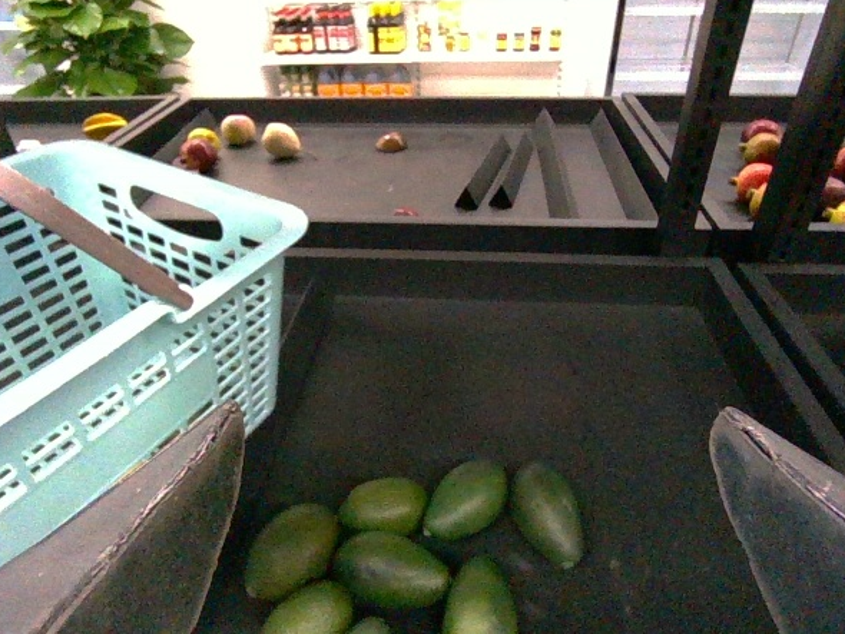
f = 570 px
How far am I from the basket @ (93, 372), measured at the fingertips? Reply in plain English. It measures 27.6 cm.
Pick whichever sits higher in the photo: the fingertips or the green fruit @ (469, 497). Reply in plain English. The fingertips are higher in the photo.
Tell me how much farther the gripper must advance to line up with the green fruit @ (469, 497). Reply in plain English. 28.1 cm from the fingertips.
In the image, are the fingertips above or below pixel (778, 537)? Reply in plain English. The fingertips appear above pixel (778, 537) in the image.
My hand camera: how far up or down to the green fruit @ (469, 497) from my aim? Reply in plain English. Should be 34.7 cm down.
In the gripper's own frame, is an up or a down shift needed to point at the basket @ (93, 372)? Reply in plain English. Move down.
